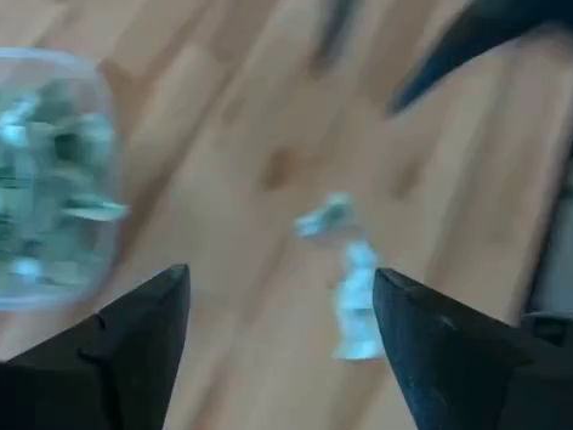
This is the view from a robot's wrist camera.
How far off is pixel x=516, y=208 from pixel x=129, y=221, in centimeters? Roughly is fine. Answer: Between pixel x=129, y=221 and pixel x=516, y=208, the distance is 34 cm.
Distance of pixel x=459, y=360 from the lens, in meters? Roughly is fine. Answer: The range from the camera to pixel x=459, y=360 is 0.08 m.
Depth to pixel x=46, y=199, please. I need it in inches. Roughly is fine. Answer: The distance between the lens and pixel x=46, y=199 is 8 in.
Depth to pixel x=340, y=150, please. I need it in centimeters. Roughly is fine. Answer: The depth of pixel x=340, y=150 is 33 cm.
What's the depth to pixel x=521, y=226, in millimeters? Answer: Pixel x=521, y=226 appears at a camera distance of 384 mm.
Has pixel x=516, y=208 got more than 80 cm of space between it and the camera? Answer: No
